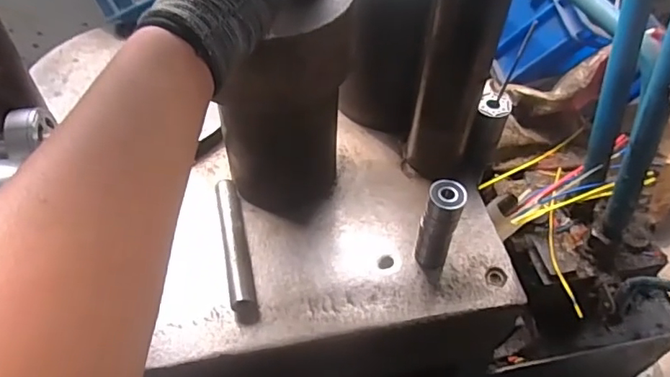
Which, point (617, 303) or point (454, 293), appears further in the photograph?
point (617, 303)

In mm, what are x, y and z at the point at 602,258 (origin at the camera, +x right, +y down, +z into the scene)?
(308, 81, 604)

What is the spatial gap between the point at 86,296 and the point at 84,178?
0.169ft

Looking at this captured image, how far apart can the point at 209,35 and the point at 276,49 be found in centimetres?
8.2

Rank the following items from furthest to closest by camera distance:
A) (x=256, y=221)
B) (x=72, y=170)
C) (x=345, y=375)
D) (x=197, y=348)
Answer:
1. (x=345, y=375)
2. (x=256, y=221)
3. (x=197, y=348)
4. (x=72, y=170)

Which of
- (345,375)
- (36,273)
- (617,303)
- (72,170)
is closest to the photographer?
(36,273)

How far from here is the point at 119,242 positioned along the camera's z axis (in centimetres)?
22.3

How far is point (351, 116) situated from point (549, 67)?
0.32 m

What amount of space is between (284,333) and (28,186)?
0.28 meters

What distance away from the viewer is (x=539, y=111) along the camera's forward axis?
2.332 feet

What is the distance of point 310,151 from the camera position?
0.47 m

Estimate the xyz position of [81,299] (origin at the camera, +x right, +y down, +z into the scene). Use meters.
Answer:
(-0.096, 0.042, 0.198)

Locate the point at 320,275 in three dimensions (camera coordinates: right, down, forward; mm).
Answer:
(-14, 82, 494)

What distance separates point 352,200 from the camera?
552 mm

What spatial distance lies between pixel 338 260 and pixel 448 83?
0.644ft

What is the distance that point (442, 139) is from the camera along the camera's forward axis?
0.55 m

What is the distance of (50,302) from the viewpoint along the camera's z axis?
7.45 inches

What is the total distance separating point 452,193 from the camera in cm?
44.8

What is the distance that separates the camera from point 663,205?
1.01 metres

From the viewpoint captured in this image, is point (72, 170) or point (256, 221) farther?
point (256, 221)

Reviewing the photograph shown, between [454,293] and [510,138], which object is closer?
[454,293]

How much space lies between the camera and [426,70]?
49.2 centimetres

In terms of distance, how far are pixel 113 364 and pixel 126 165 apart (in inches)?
3.36
